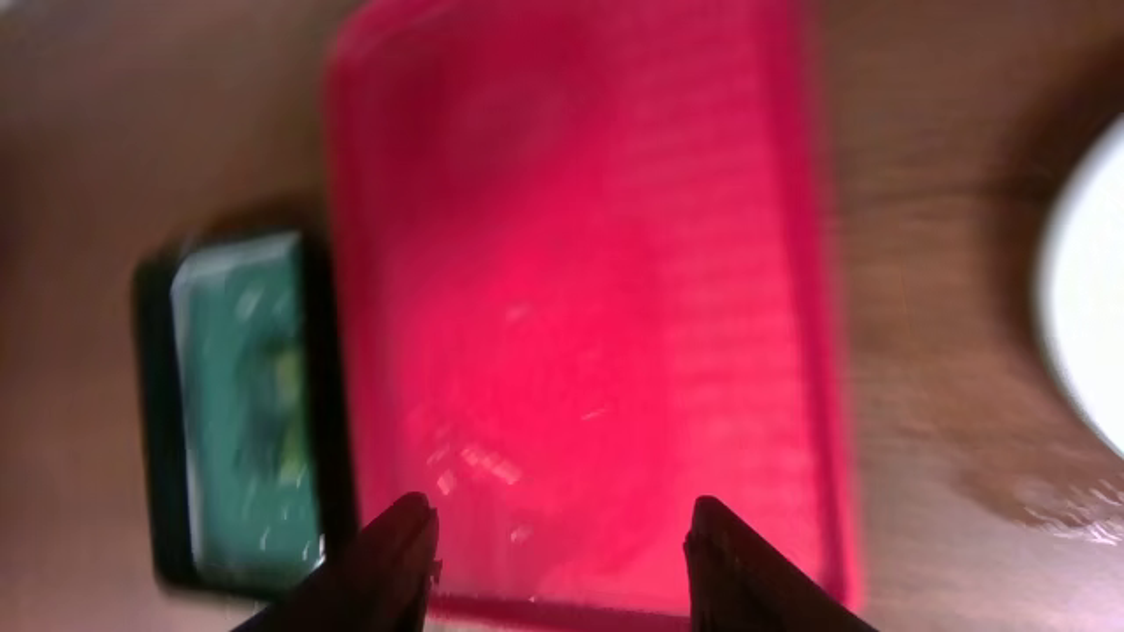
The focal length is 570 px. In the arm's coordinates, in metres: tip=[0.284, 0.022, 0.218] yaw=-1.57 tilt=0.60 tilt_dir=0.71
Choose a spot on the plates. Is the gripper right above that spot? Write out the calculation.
Plates: at (1095, 288)
Going straight down, the gripper lands at: (733, 387)
Error right in the image ≈ 0.148 m
Error up in the image ≈ 0.049 m
Image right, in the arm's axes = (cos(yaw), sin(yaw)) = (cos(-1.57), sin(-1.57)) = (0.001, -1.000)
Image up, in the arm's axes = (-sin(yaw), cos(yaw)) = (1.000, 0.001)
Move = error right × image right + error up × image up = 0.148 × (0.001, -1.000) + 0.049 × (1.000, 0.001) = (0.049, -0.148) m
New position = tip + move = (0.284, 0.022) + (0.049, -0.148) = (0.333, -0.126) m
Length of the move = √(0.049² + (-0.148)²) = 0.156 m
Lined up (within 0.02 m)? 0.156 ≥ 0.02, so no
